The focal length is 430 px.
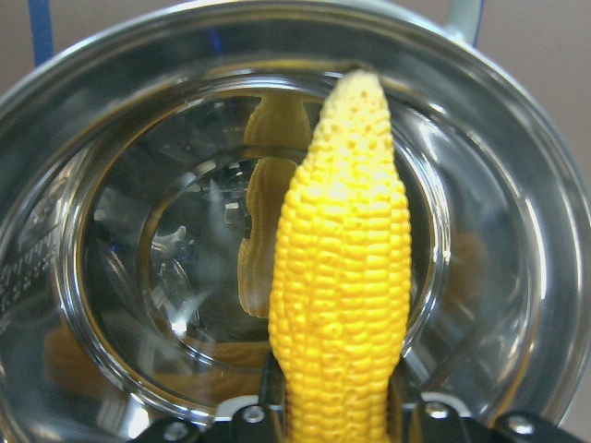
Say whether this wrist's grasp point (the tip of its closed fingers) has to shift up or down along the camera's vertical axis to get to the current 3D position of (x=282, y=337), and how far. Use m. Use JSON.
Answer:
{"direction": "up", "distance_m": 0.023}

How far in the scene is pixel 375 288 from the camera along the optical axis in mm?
125

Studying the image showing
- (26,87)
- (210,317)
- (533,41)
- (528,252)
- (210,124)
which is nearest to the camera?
(26,87)

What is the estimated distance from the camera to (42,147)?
0.398ft

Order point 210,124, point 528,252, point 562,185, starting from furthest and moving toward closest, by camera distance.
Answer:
point 210,124 > point 528,252 > point 562,185

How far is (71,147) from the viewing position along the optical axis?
128 mm

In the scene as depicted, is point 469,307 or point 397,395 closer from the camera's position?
point 397,395

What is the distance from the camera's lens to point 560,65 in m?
0.270

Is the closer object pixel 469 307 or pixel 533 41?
pixel 469 307

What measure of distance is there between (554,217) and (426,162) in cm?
5.5

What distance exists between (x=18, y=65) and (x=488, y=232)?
245mm

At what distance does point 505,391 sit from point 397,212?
0.376 ft

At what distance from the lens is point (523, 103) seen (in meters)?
0.132

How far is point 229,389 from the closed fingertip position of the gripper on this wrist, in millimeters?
105

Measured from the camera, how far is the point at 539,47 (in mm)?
265

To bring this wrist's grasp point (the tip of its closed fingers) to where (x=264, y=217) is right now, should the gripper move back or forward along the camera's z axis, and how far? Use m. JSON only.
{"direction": "forward", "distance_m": 0.056}

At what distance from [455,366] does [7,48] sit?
10.89 inches

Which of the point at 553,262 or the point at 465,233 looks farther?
the point at 465,233

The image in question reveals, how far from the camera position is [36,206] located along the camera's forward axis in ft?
0.459

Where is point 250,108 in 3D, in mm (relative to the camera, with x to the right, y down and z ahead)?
(-21, -49, 185)

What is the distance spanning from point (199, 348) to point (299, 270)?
0.144 m

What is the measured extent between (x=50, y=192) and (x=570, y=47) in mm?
300

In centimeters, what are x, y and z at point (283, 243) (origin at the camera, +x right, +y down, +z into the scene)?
(-0.5, 0.7, 12.8)

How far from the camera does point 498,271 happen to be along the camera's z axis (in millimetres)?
188

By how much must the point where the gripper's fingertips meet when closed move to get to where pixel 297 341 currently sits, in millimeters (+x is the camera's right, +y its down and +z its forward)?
(-12, -22, -32)

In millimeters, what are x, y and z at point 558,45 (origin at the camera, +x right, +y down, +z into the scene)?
(162, -110, 266)

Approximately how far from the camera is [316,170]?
0.414 ft
